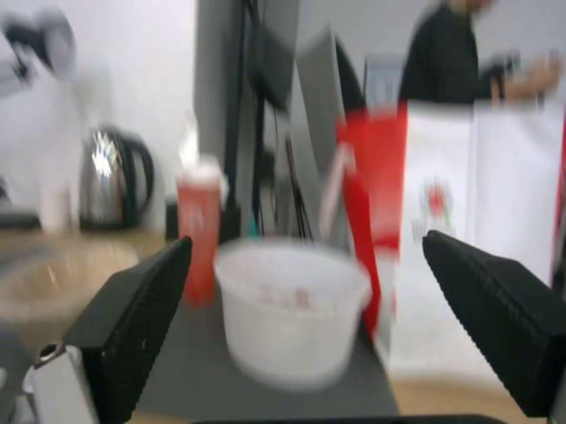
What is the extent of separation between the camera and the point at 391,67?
2.597 metres

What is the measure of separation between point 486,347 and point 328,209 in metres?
0.405

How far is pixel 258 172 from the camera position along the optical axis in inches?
61.71

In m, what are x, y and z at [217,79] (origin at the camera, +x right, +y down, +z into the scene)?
(-0.252, -0.375, 1.068)

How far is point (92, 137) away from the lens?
0.834 m

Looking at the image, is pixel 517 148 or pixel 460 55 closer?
pixel 517 148

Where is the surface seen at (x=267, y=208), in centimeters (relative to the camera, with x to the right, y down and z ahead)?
(-12.8, -1.8, 214.9)

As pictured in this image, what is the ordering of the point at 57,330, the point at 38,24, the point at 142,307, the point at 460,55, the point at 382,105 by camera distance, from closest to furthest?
1. the point at 142,307
2. the point at 57,330
3. the point at 38,24
4. the point at 460,55
5. the point at 382,105

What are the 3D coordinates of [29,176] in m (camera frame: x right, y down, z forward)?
(-0.917, -0.096, 1.015)

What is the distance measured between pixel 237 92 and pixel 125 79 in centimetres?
36.6

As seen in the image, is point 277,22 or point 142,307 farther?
point 277,22

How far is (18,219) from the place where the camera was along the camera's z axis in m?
0.803

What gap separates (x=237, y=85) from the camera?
1.017 metres

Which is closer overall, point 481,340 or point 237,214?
point 481,340

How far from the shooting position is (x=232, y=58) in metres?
1.010

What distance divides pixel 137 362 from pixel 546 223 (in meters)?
0.490

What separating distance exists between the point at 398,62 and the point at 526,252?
255.4cm

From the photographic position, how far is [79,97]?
95.8cm

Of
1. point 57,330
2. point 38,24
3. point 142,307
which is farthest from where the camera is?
point 38,24

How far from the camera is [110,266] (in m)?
0.493

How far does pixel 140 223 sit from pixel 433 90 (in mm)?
1081

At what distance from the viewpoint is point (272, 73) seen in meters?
1.023

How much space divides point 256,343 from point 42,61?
2.689 feet
